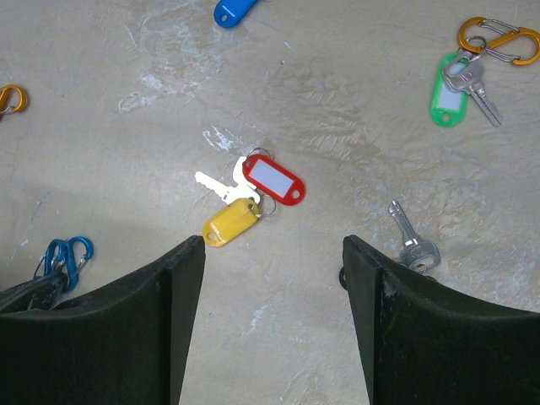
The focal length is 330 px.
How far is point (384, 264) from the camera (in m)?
0.106
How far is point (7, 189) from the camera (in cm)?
27.9
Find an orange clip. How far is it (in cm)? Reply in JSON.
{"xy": [19, 90], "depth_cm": 26.9}
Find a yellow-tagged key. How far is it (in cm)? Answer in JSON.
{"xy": [237, 217], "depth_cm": 24.0}
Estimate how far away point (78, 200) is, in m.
0.268
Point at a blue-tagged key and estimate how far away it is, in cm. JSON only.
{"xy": [231, 17], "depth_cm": 23.9}
